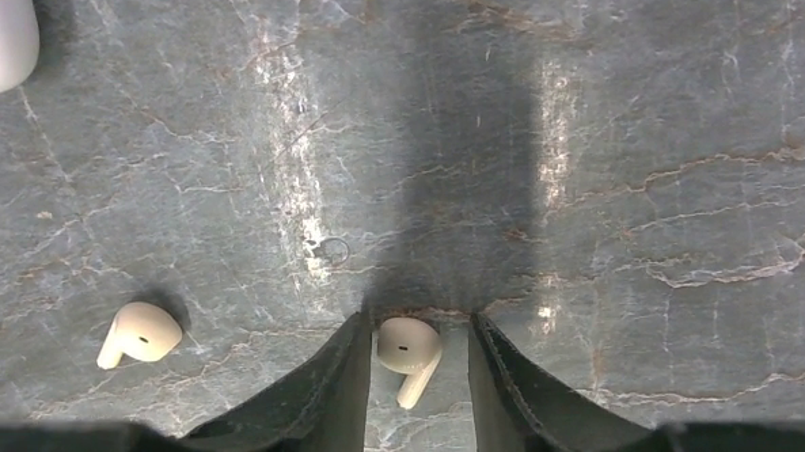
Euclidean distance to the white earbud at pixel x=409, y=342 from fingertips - 0.006 meters
